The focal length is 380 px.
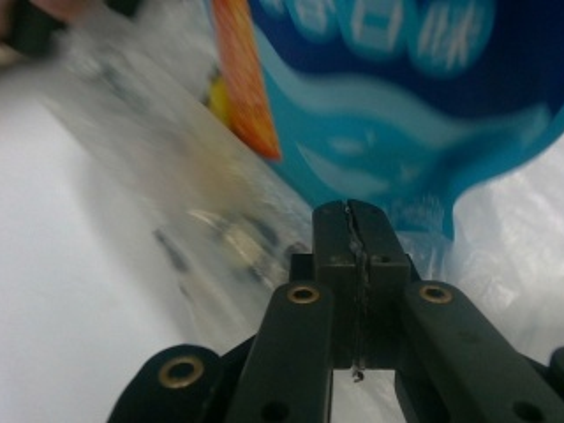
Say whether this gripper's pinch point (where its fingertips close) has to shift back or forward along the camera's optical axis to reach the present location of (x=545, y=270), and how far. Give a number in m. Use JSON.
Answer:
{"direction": "forward", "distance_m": 0.032}

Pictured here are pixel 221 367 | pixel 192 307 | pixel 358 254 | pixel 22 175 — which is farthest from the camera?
pixel 22 175

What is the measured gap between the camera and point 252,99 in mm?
130

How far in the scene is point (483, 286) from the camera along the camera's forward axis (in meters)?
0.142

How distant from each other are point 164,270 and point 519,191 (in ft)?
0.513

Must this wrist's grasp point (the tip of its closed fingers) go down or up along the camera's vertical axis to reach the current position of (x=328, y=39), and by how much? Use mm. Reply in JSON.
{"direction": "up", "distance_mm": 46}

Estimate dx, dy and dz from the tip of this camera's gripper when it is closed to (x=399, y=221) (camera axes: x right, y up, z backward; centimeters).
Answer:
(1.7, 0.4, -0.1)

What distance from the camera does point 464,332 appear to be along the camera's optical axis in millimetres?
59

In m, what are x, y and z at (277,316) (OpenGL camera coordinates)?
(-0.001, -0.018, -0.066)

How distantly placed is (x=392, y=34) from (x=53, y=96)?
0.221 m

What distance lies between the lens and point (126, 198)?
18.6 cm

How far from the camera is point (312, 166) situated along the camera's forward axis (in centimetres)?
11.5

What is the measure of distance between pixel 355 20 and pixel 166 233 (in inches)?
4.88

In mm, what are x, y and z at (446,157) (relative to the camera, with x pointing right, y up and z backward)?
(44, 14, -99)

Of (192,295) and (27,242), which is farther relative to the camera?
(27,242)

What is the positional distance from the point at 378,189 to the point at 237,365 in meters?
0.057

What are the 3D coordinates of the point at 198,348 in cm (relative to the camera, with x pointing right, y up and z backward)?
(-1.3, -2.2, -6.1)

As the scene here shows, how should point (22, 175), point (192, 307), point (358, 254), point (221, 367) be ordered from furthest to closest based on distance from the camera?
1. point (22, 175)
2. point (192, 307)
3. point (358, 254)
4. point (221, 367)

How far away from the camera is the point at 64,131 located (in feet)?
0.714

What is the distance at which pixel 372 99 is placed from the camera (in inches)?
3.63

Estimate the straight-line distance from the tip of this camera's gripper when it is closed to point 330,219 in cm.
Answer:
1.7

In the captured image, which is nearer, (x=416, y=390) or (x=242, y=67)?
(x=416, y=390)

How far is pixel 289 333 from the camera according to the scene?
61 mm

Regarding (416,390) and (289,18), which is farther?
(289,18)

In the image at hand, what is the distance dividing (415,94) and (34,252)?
169 mm

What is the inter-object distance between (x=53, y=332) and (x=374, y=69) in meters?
0.148

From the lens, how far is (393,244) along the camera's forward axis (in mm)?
81
